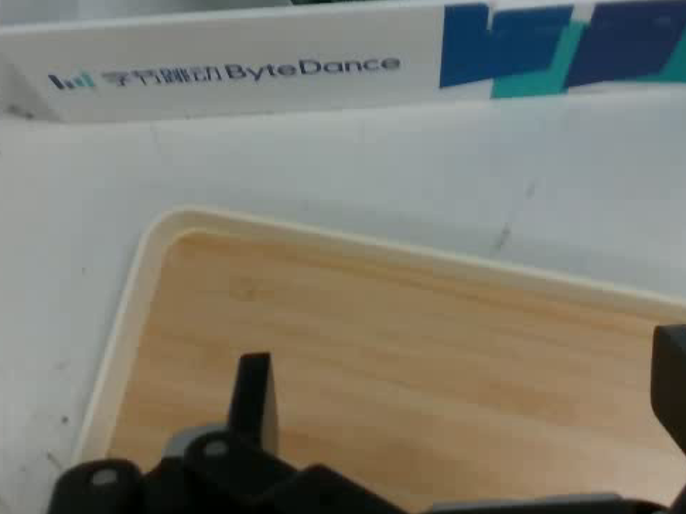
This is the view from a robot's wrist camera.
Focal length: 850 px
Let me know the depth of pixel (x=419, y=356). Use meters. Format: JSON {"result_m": 0.377}
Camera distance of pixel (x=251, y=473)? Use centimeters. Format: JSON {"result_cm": 12.6}
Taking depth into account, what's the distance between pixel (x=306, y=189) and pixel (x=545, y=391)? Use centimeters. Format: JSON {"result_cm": 14.3}
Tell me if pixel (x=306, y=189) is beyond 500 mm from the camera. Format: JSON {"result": false}
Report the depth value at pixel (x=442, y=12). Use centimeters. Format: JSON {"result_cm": 33.7}
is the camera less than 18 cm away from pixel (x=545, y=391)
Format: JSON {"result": false}
